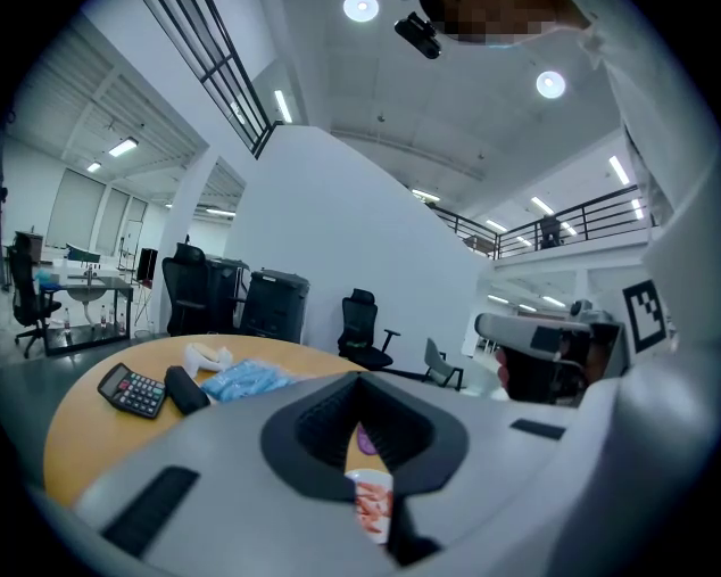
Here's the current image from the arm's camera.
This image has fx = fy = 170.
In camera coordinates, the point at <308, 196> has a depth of 2.187 m.
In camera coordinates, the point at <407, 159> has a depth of 4.085 m.
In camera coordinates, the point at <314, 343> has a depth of 2.167 m.
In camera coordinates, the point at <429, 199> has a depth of 4.840 m.
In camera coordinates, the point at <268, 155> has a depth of 2.148 m.
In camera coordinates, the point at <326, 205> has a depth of 2.211 m.
